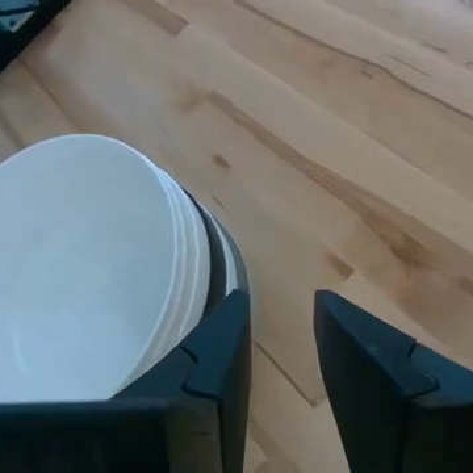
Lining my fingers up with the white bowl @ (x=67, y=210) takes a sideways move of 0.12 m to the left.
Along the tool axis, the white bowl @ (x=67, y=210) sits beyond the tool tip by 0.14 m.
